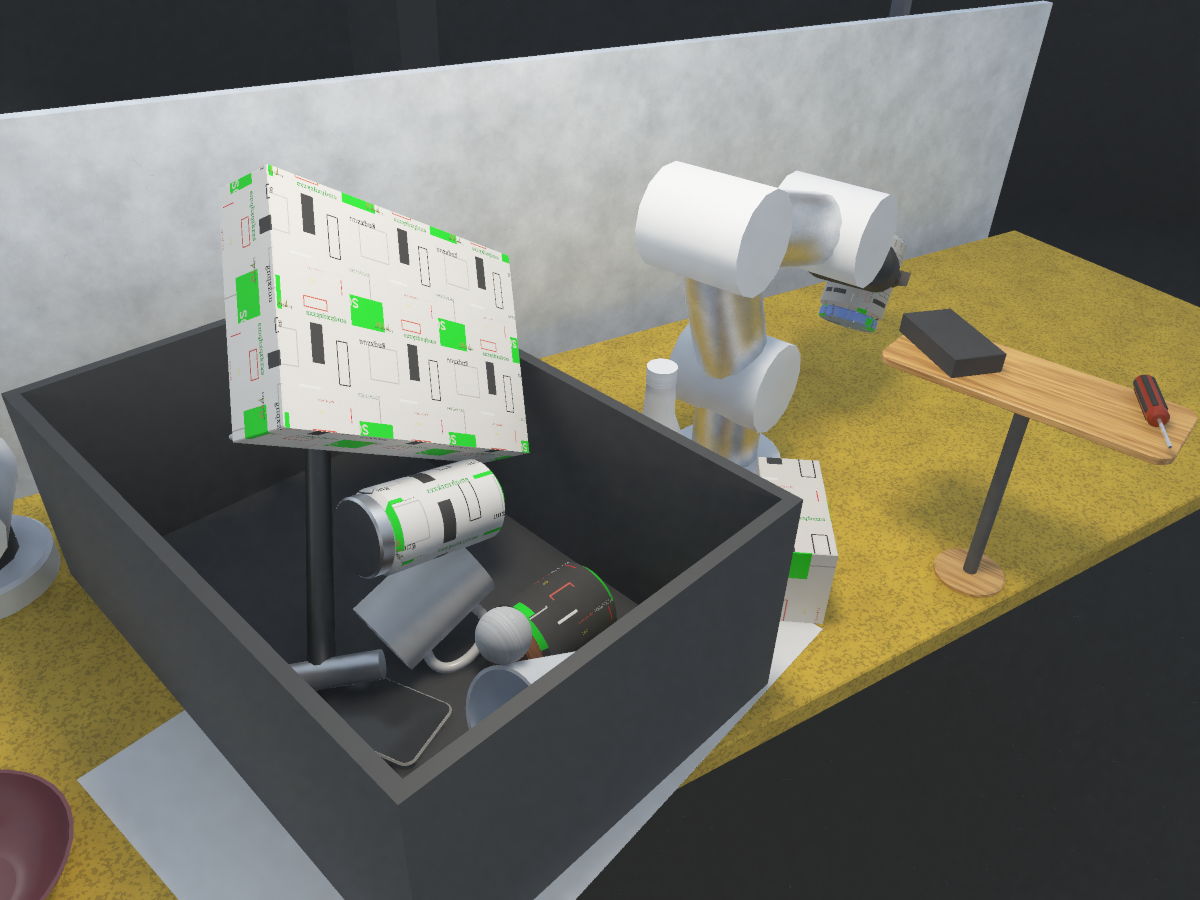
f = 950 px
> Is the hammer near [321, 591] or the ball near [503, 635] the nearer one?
The ball.
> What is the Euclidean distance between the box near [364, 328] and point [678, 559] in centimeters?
35.8 cm.
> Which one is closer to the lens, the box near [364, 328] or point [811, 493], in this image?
The box near [364, 328].
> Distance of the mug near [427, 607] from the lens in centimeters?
85.0 cm.
